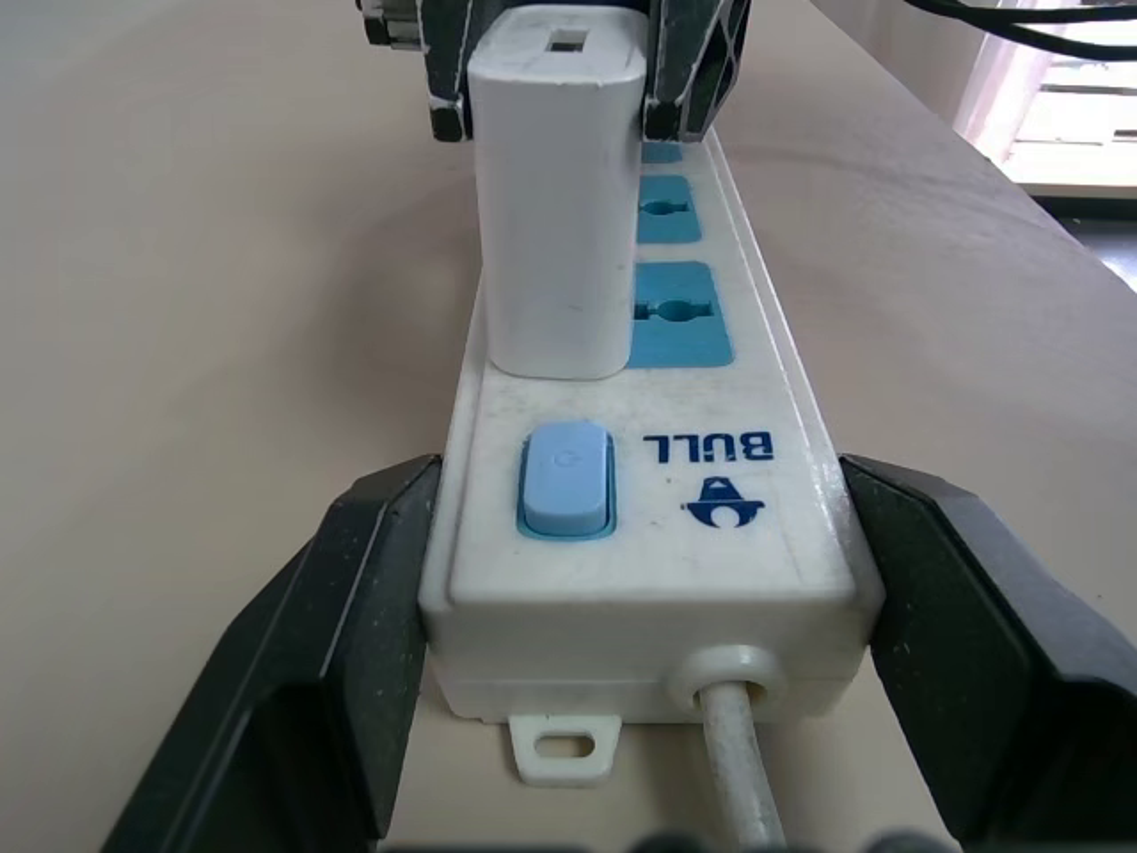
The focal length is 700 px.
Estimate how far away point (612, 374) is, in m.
0.113
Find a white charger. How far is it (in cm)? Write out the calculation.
Position in the image: (551, 192)
Endpoints: (477, 188), (639, 196)
Span in pixels = √((639 - 477)² + (196 - 188)²) = 162 px
Physical span ≈ 2.2 cm
Distance from the camera = focal length · physical span / span in pixels = 700 · 2.2 / 162 = 9.5 cm
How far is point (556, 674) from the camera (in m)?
0.094
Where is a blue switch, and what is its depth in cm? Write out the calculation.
Position in the image: (565, 482)
Endpoints: (519, 479), (612, 479)
Span in pixels = 612 - 519 = 93 px
Physical span ≈ 1.2 cm
Distance from the camera = focal length · physical span / span in pixels = 700 · 1.2 / 93 = 9.0 cm
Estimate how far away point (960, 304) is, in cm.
19.1
